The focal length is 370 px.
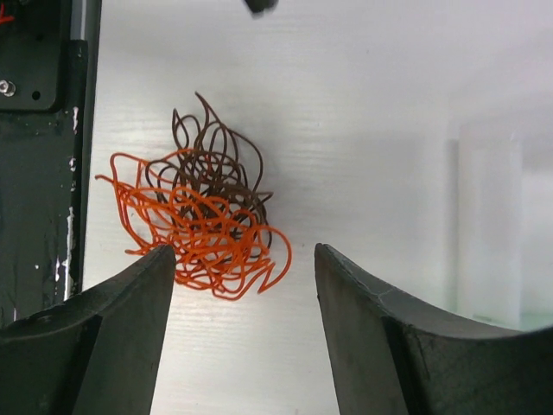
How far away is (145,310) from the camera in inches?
4.06

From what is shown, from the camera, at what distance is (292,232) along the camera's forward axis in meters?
0.241

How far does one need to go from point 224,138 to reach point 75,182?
0.108m

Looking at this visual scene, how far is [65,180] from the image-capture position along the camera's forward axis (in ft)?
0.806

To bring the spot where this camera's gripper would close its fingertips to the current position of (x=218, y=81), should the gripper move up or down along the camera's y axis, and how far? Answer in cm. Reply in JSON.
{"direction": "up", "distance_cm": 10.0}

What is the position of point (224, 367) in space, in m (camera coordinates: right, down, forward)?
(-0.034, 0.105, 0.241)

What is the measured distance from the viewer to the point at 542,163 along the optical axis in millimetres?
235

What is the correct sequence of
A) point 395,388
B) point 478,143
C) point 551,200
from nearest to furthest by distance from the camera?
point 395,388
point 478,143
point 551,200

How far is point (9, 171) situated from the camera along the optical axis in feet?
0.806

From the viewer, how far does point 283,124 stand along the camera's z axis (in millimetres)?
242

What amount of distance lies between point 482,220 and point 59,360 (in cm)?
20.5

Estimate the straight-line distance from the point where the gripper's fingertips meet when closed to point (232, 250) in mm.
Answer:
67

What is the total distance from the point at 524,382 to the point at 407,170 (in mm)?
206

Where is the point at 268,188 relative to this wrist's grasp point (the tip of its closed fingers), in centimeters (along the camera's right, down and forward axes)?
(0.8, -3.0, 9.3)

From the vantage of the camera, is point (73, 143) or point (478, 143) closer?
point (478, 143)

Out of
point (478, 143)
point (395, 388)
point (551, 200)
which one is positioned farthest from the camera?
point (551, 200)

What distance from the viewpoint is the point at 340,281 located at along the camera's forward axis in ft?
0.362

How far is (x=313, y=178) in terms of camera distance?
24.1cm

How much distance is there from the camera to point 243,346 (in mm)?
241

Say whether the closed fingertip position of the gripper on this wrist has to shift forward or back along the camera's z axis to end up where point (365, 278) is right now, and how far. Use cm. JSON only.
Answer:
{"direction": "back", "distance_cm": 4.2}

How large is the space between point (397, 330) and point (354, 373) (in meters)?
0.033

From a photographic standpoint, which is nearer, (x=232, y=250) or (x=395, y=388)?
(x=395, y=388)

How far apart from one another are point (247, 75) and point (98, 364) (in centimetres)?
20.9

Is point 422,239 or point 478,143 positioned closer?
point 478,143

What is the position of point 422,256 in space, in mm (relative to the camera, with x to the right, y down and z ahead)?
(90, 30, 238)

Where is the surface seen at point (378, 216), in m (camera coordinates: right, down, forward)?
(0.063, 0.006, 0.239)

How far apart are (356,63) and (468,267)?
138 mm
